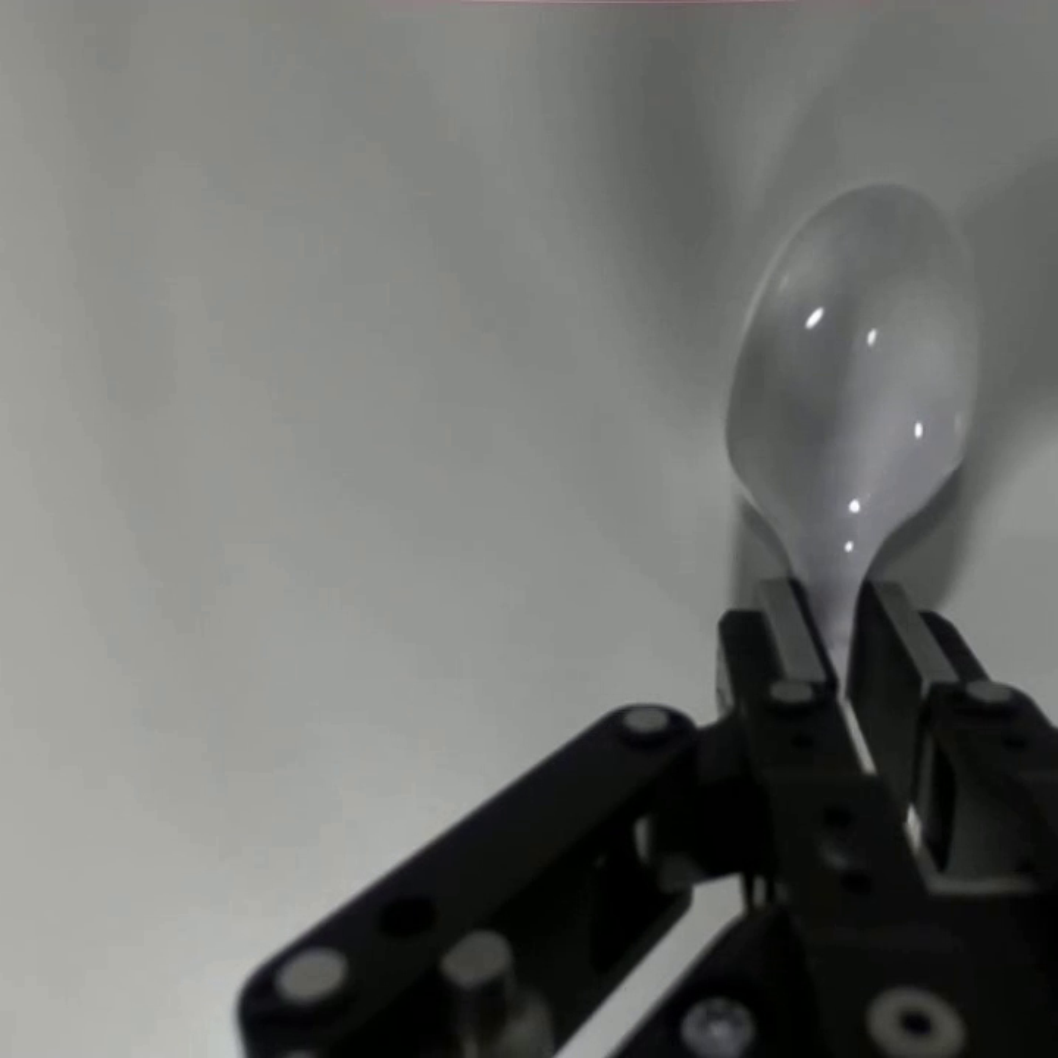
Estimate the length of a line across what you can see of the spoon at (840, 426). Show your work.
True span ≈ 3.8 cm
Endpoints: (729, 404), (961, 450)
Span in pixels = √((961 - 729)² + (450 - 404)²) = 237 px
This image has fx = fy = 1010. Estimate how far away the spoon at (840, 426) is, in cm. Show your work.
Depth = focal length · true span / span in pixels = 1010 · 3.8 / 237 = 16.2 cm
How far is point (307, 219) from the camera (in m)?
0.150
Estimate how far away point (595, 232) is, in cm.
15.2
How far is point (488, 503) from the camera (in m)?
0.162
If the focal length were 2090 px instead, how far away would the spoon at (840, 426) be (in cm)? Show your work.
Depth = focal length · true span / span in pixels = 2090 · 3.8 / 237 = 33.5 cm
